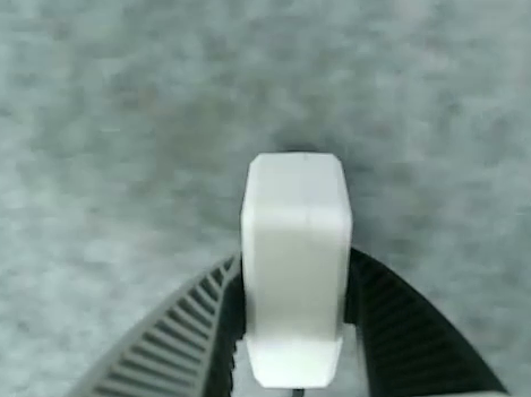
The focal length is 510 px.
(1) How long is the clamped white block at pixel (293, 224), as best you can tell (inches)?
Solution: 2.2 in
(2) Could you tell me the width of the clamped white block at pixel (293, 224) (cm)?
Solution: 2.2 cm
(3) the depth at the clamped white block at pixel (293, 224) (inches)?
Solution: 4.0 in
